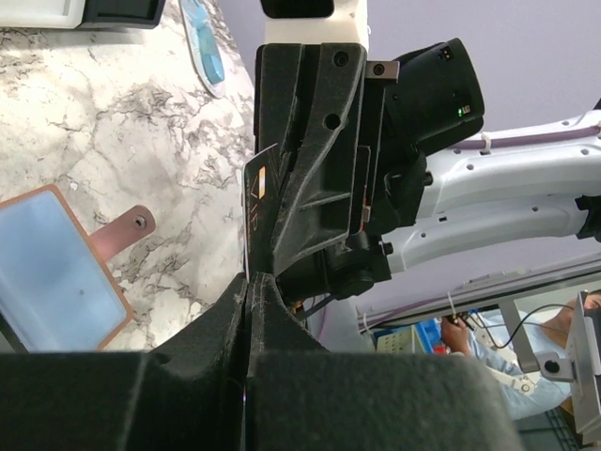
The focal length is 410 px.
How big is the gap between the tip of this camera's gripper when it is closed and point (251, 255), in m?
0.011

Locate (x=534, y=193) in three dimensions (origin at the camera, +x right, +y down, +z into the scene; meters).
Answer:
(0.209, -0.029, 0.379)

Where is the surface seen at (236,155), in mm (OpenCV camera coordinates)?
(-87, -94, 542)

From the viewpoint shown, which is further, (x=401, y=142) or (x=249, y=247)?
(x=401, y=142)

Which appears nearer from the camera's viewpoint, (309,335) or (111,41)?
(309,335)

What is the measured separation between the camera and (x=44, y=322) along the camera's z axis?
210mm

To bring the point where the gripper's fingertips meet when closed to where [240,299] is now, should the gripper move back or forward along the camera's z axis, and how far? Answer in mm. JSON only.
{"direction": "back", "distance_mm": 36}

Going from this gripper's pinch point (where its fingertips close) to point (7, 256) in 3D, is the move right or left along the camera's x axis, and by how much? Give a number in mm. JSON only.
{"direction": "left", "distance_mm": 135}

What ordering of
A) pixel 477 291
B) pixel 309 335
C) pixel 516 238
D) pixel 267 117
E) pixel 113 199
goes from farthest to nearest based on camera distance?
pixel 477 291 > pixel 516 238 > pixel 113 199 > pixel 267 117 > pixel 309 335

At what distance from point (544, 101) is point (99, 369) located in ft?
2.490

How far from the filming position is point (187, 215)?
38.8cm

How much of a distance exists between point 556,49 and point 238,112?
47.6 cm

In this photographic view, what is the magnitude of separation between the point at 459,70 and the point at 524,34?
0.464 m

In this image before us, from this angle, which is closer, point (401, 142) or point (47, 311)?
point (47, 311)

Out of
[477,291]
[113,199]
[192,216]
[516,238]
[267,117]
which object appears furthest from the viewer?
[477,291]

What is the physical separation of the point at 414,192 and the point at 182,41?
0.352 metres

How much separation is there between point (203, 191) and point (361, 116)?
24.3 centimetres

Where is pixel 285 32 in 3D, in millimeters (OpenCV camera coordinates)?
(-8, -103, 217)

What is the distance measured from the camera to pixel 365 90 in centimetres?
23.0

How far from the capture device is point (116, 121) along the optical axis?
1.092ft

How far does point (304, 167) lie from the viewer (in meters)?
0.186

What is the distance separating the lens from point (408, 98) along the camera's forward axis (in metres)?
0.279

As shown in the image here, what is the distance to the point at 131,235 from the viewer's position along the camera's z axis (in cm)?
27.6

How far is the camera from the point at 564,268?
0.711 meters

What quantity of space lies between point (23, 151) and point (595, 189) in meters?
0.454

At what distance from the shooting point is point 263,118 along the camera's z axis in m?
0.203

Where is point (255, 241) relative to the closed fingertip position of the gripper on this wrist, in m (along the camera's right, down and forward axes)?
(0.001, -0.014, 0.008)
